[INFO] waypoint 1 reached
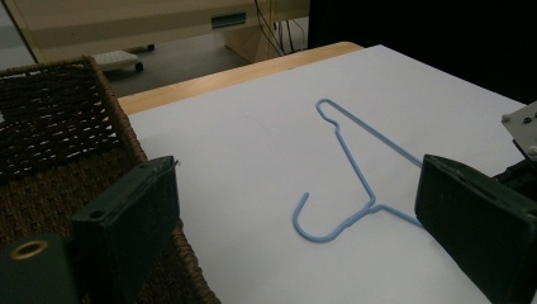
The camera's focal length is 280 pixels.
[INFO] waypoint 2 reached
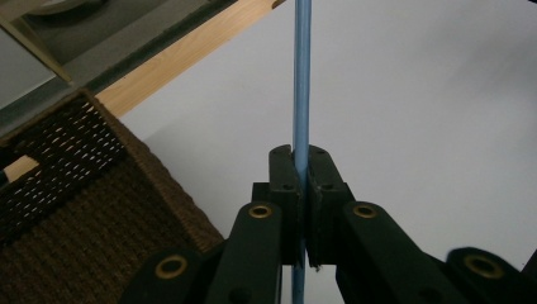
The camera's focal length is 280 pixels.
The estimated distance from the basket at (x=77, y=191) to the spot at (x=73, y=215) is 1.3 inches.
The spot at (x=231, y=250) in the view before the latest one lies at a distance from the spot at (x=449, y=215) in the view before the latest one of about 8.4 inches.
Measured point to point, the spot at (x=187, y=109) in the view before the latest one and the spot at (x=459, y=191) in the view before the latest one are 15.9 inches apart.
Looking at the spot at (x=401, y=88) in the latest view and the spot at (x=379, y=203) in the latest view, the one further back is the spot at (x=401, y=88) in the latest view.
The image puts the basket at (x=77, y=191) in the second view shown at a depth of 14.4 inches.
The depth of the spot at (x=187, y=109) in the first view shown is 16.9 inches.
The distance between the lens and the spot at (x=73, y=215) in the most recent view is 13.9 inches.
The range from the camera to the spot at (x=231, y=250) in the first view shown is 10.2 inches.
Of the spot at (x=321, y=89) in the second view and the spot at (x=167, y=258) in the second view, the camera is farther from the spot at (x=321, y=89) in the second view.
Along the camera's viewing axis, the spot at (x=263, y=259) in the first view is 10.0 inches out.
